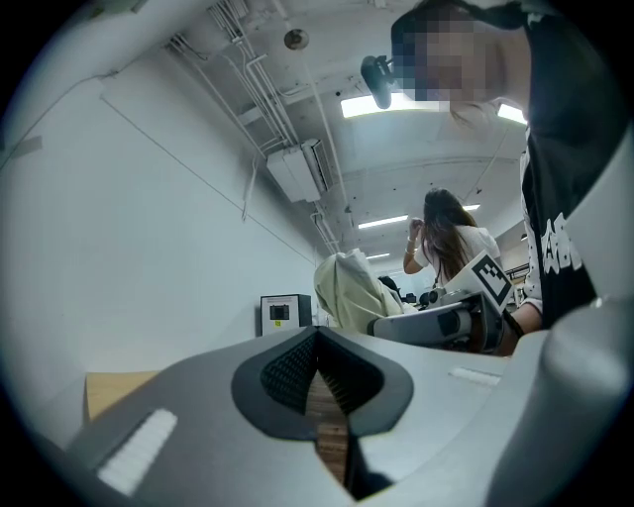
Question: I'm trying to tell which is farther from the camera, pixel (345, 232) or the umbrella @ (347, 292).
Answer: Pixel (345, 232).

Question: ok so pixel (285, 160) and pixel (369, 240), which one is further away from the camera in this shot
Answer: Pixel (369, 240).

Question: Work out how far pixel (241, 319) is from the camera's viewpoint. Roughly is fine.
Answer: 1.2 meters.

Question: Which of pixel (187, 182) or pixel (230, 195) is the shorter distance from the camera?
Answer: Pixel (187, 182).

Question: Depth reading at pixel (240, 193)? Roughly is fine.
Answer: 1.5 meters.

